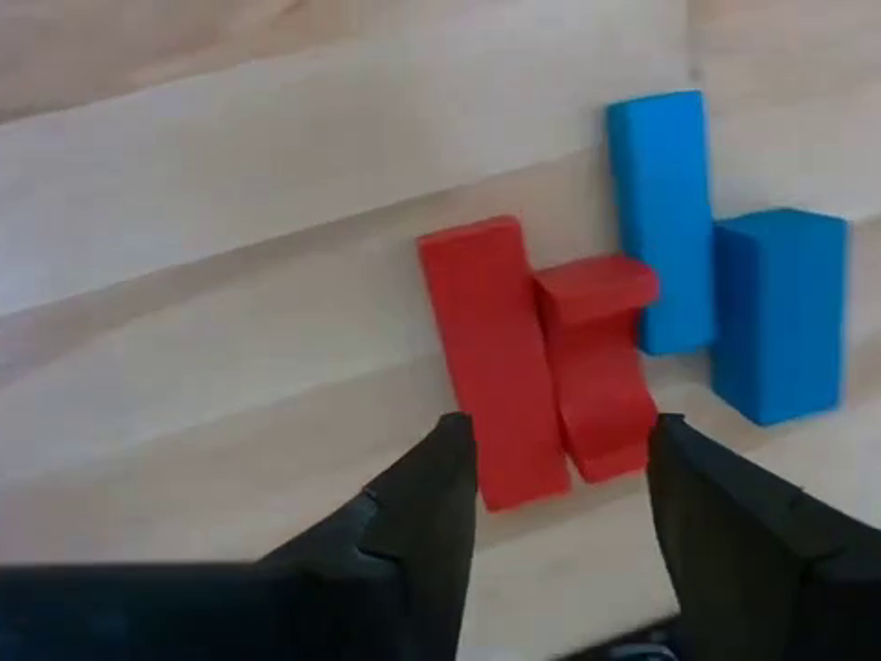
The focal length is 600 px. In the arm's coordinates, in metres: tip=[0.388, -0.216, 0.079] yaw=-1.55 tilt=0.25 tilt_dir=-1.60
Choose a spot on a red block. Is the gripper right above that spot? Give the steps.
Red block: pixel (478, 274)
Where the gripper would land: (487, 322)
Gap right in the image ≈ -0.002 m
Gap up in the image ≈ 0.014 m
Image right, in the arm's axes = (cos(yaw), sin(yaw)) = (cos(-1.55), sin(-1.55)) = (0.021, -1.000)
Image up, in the arm's axes = (-sin(yaw), cos(yaw)) = (1.000, 0.021)
Move = gap right * image right + gap up * image up = -0.002 * (0.021, -1.000) + 0.014 * (1.000, 0.021) = (0.014, 0.002) m
Target = tip + move = (0.388, -0.216) + (0.014, 0.002) = (0.402, -0.214) m
Distance to move = sqrt(0.014^2 + 0.002^2) = 0.014 m
Lined up (within 0.02 m)? 0.014 < 0.02, so yes
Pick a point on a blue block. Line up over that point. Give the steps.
Blue block: pixel (654, 122)
Where the gripper would land: (487, 322)
Gap right in the image ≈ 0.048 m
Gap up in the image ≈ 0.054 m
Image right, in the arm's axes = (cos(yaw), sin(yaw)) = (cos(-1.55), sin(-1.55)) = (0.021, -1.000)
Image up, in the arm's axes = (-sin(yaw), cos(yaw)) = (1.000, 0.021)
Move = gap right * image right + gap up * image up = 0.048 * (0.021, -1.000) + 0.054 * (1.000, 0.021) = (0.055, -0.047) m
Target = tip + move = (0.388, -0.216) + (0.055, -0.047) = (0.443, -0.263) m
Distance to move = sqrt(0.055^2 + (-0.047)^2) = 0.072 m
Already lined up (within 0.02 m)? 0.072 >= 0.02, so no
